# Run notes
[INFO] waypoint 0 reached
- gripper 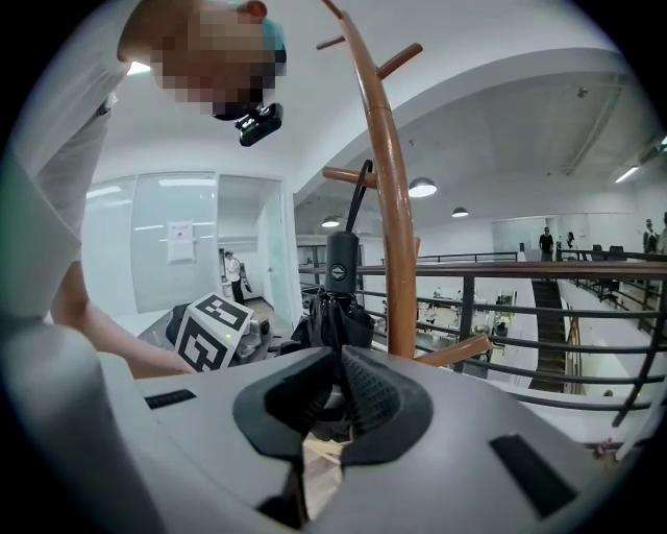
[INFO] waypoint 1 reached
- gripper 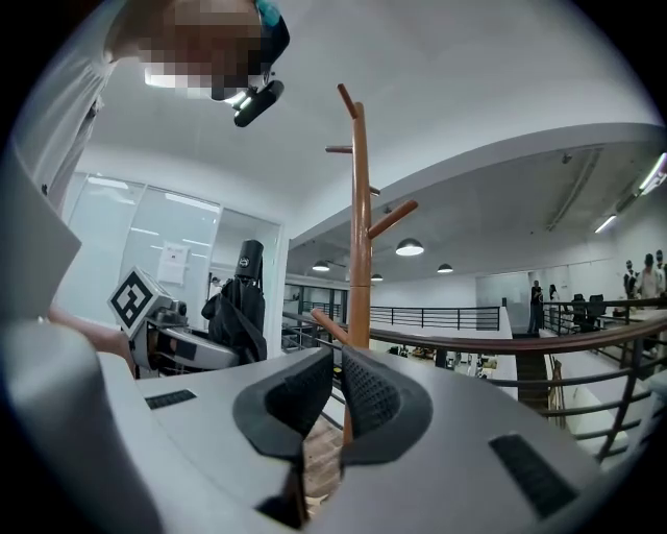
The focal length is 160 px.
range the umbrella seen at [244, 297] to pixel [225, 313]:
0.031 m
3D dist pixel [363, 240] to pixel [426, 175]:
1.259 m
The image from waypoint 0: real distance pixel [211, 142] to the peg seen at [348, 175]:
2.756 m
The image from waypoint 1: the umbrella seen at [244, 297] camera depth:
0.186 m
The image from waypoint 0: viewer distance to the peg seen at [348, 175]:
0.184 m
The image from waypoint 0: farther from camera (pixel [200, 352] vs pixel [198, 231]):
pixel [198, 231]
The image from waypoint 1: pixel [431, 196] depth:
2.752 m
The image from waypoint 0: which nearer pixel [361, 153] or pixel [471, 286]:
pixel [471, 286]
